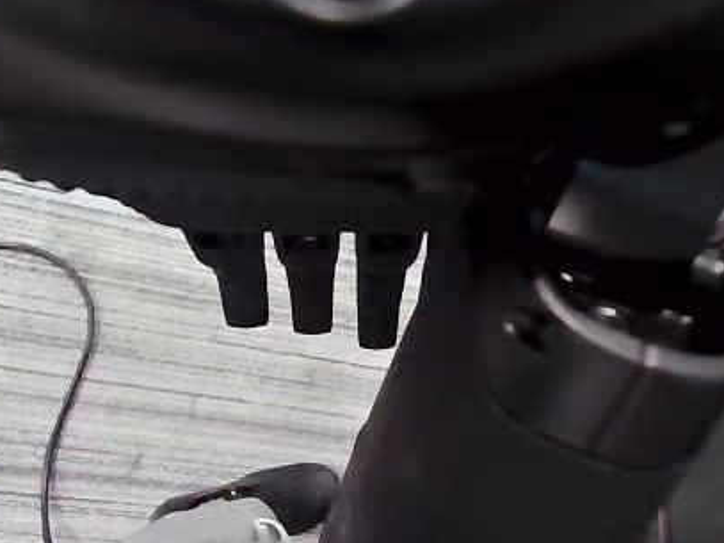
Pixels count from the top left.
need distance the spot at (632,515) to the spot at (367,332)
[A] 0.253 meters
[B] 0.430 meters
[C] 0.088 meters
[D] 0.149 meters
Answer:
C
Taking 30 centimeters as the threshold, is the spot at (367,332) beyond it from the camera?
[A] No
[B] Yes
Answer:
A
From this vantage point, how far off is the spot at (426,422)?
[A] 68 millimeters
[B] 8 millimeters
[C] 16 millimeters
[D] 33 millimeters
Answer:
A
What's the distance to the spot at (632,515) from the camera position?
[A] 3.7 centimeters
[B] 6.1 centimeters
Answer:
B
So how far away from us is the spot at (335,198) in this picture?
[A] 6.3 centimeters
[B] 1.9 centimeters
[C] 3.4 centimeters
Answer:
A
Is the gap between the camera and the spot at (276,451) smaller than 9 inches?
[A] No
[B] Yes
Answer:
A
